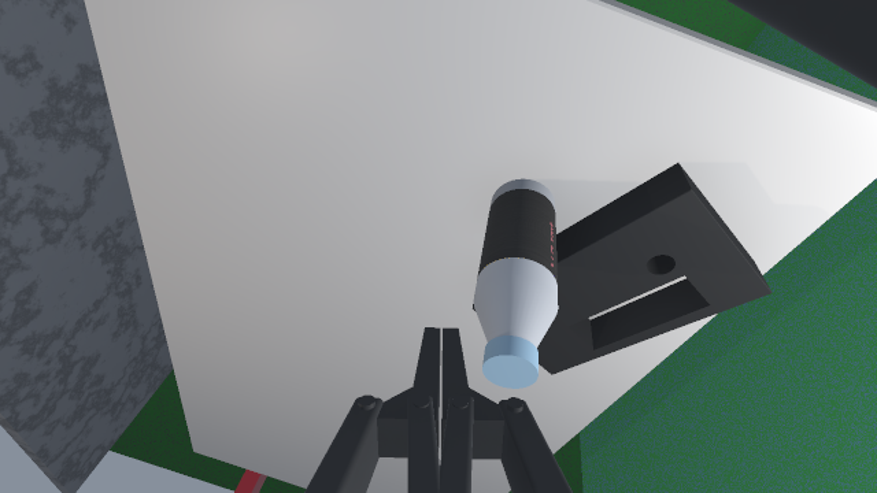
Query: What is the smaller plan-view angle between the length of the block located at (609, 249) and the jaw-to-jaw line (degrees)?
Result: 47°
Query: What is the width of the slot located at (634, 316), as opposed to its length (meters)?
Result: 0.039m
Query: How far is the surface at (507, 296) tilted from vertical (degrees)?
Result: 22°
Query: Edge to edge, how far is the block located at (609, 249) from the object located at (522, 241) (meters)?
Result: 0.014m
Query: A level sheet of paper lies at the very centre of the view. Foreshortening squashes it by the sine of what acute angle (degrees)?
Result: 49°
